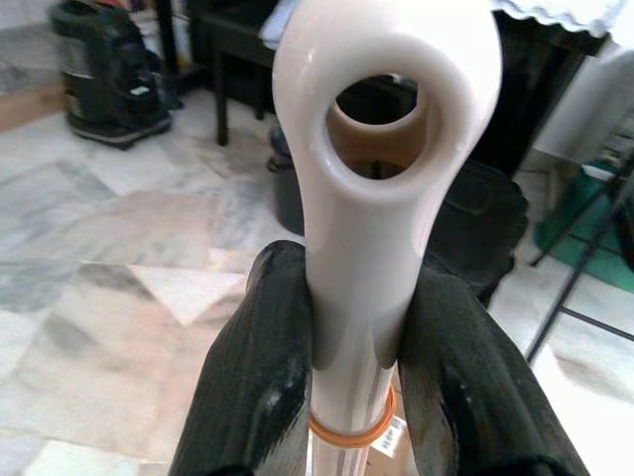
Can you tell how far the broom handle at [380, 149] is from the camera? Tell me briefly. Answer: In this image, the depth of the broom handle at [380, 149] is roughly 66 millimetres.
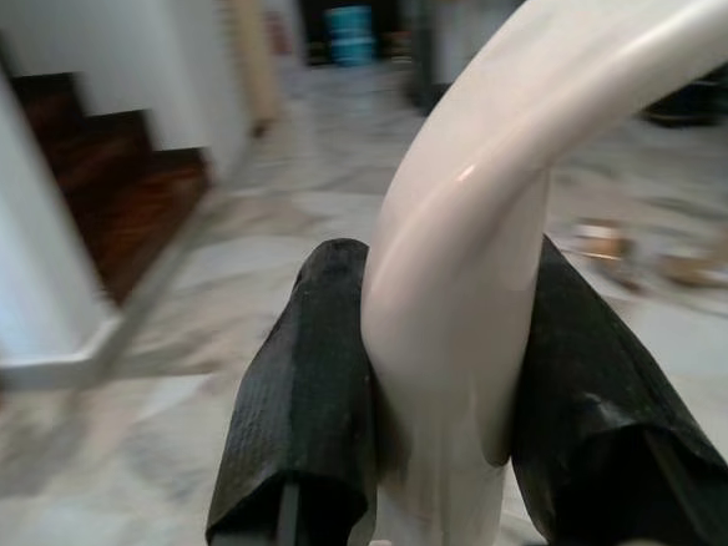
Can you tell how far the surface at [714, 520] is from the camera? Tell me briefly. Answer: In this image, the depth of the surface at [714, 520] is roughly 66 millimetres.
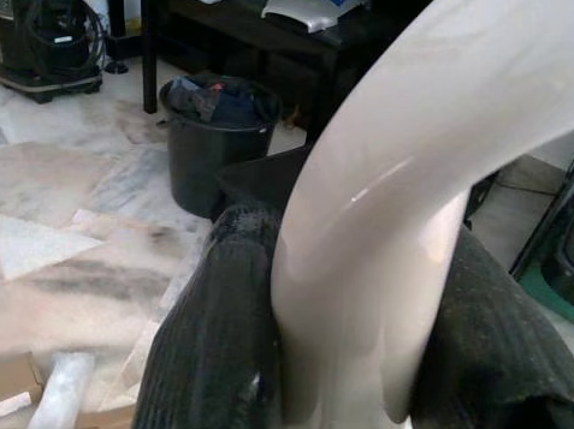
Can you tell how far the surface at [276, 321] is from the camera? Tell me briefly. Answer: In this image, the depth of the surface at [276, 321] is roughly 62 millimetres.
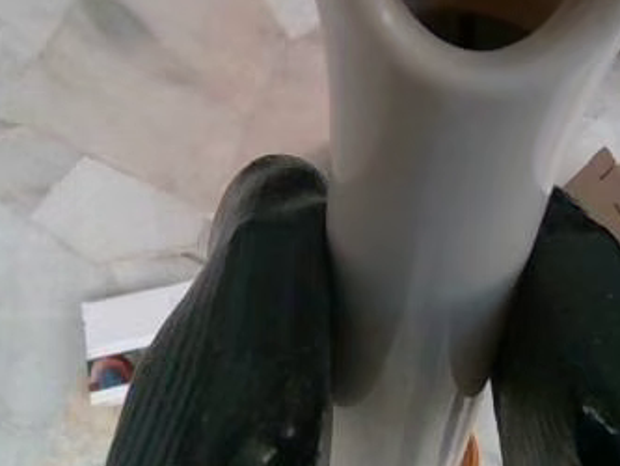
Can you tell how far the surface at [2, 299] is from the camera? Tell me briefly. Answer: In this image, the depth of the surface at [2, 299] is roughly 834 millimetres.
